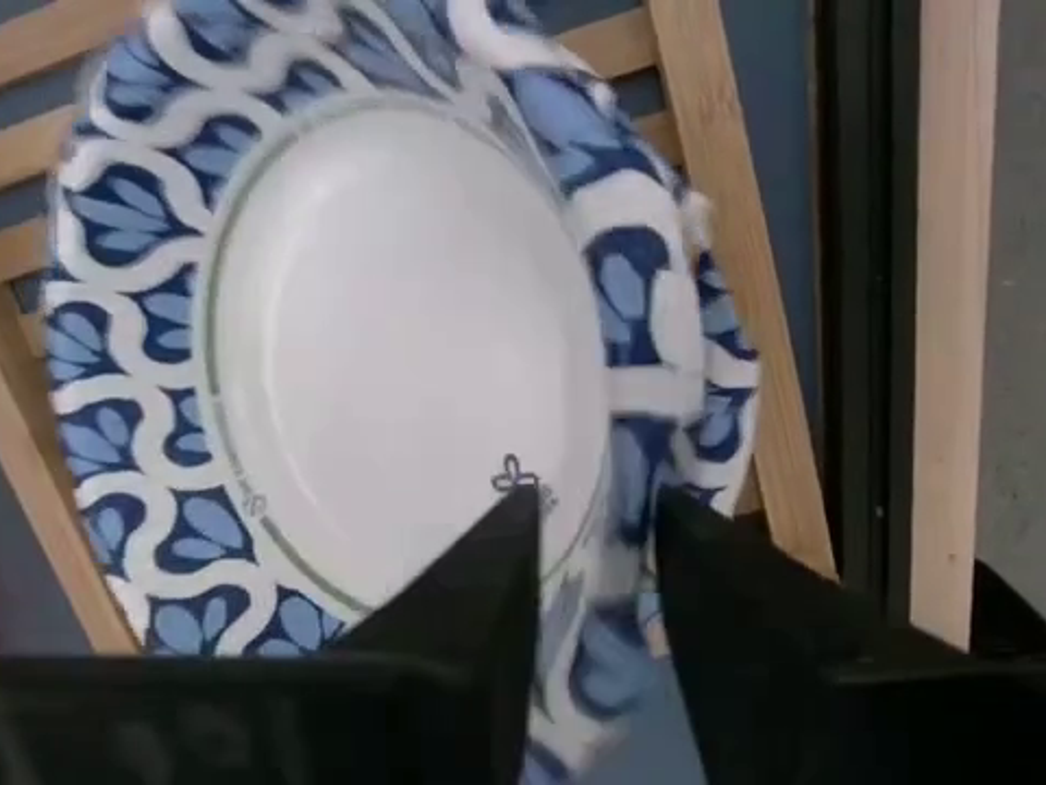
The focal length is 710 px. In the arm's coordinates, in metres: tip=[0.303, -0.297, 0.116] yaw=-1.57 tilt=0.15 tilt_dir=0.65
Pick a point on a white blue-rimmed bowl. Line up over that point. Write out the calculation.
White blue-rimmed bowl: at (203, 79)
Spot straight below the gripper: (597, 385)
Offset right in the picture ≈ -0.079 m
Offset up in the picture ≈ 0.072 m
Picture right, in the arm's axes = (cos(yaw), sin(yaw)) = (cos(-1.57), sin(-1.57)) = (0.001, -1.000)
Picture up, in the arm's axes = (-sin(yaw), cos(yaw)) = (1.000, 0.001)
Move = offset right × picture right + offset up × picture up = -0.079 × (0.001, -1.000) + 0.072 × (1.000, 0.001) = (0.072, 0.079) m
Target = tip + move = (0.303, -0.297) + (0.072, 0.079) = (0.375, -0.218) m
Length of the move = √(0.072² + 0.079²) = 0.107 m
Lined up to begin with (within 0.02 m)? 0.107 ≥ 0.02, so no
